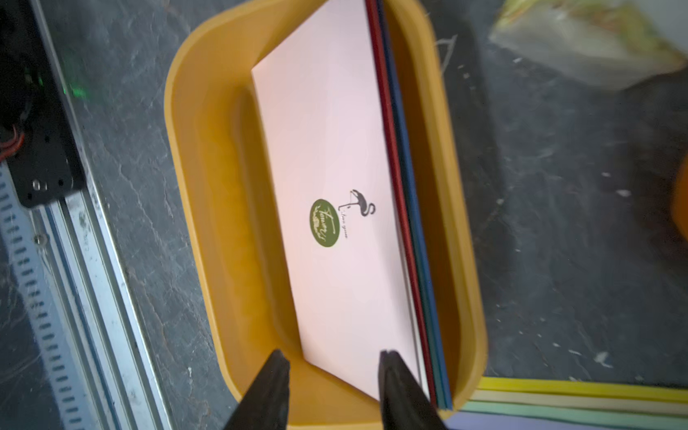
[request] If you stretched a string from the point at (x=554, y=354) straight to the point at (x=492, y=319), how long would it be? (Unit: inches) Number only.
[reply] 1.9
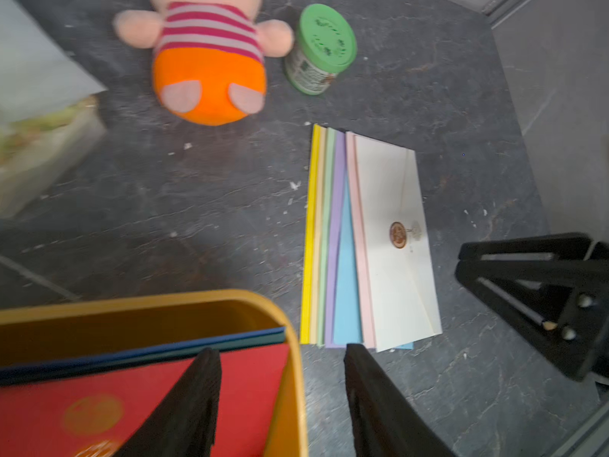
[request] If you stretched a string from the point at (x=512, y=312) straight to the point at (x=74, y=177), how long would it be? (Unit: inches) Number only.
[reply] 13.0
